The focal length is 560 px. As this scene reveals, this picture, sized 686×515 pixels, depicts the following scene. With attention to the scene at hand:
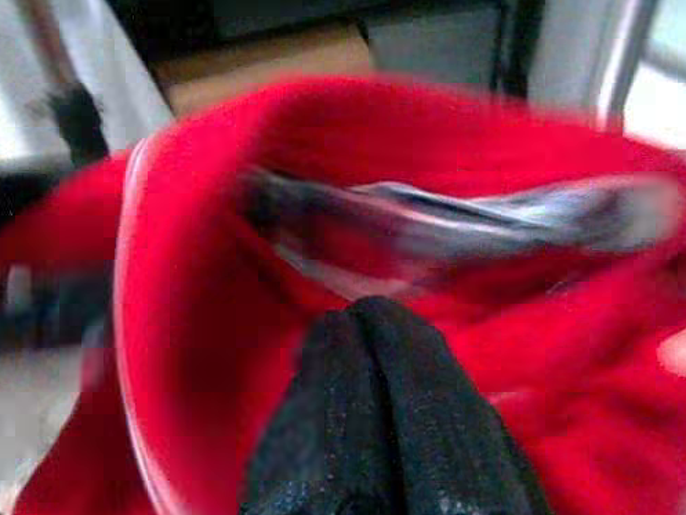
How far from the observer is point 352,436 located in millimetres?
62

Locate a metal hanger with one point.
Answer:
(463, 220)

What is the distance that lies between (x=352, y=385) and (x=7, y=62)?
48.8 centimetres

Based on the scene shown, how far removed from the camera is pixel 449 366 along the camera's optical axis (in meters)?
0.072

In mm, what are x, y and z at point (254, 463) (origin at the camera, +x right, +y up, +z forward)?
(-11, -25, 65)

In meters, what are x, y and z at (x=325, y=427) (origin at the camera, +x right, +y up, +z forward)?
(-0.002, -0.020, 0.063)

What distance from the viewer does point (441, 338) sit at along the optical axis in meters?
0.081

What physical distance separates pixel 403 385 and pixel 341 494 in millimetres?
17

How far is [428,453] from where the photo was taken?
6.1 cm

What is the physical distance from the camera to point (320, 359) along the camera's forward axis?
75mm

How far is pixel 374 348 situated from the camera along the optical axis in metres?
0.078

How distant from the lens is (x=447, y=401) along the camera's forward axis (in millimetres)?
66

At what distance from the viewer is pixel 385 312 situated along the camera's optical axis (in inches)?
3.35
